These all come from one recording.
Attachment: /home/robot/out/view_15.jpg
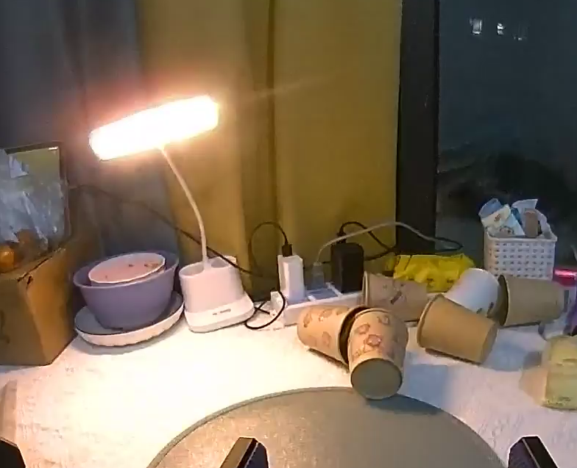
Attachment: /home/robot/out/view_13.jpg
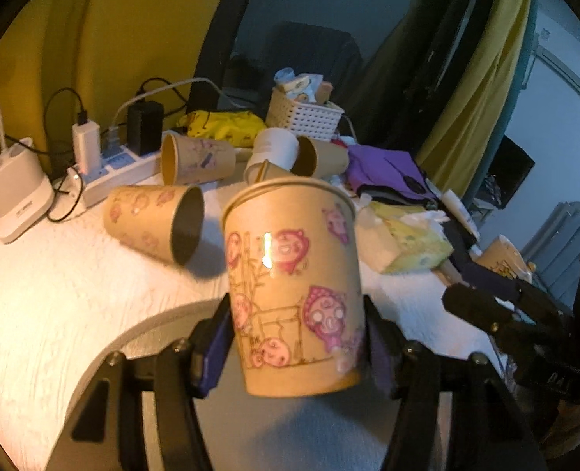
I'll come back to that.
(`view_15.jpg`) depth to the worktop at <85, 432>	41 cm
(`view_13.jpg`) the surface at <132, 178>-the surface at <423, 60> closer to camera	the surface at <132, 178>
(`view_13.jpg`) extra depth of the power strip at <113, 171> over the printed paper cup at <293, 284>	15 cm
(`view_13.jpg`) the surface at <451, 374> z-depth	6 cm
